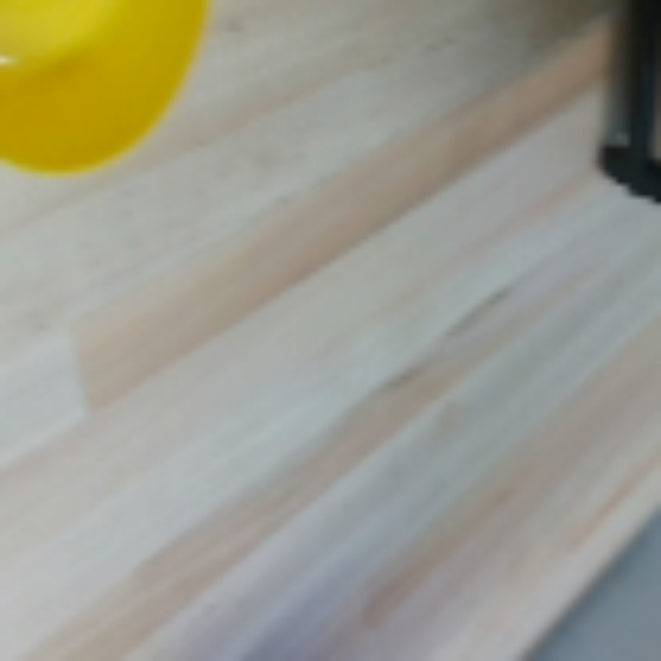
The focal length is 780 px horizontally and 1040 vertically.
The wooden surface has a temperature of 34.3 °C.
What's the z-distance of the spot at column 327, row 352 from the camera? roughly 447 mm
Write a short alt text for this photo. A blurry close-up of a pale wooden surface with a rounded yellow object and a dark object at its edges.
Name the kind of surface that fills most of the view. It is a pale wooden surface made of joined strips in light and brownish tones.
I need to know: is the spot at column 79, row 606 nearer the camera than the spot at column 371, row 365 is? yes
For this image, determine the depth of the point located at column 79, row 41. roughly 312 mm
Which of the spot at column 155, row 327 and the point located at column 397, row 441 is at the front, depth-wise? the spot at column 155, row 327
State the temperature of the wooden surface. 34.3 °C
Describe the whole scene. A pale, striped wooden surface fills most of the blurry view, with its grain running diagonally. A smooth, rounded yellow object is cut off at the top left, and a black object shows at the top right. Beyond the edge of the wood, a plain grey area is visible at the bottom right.
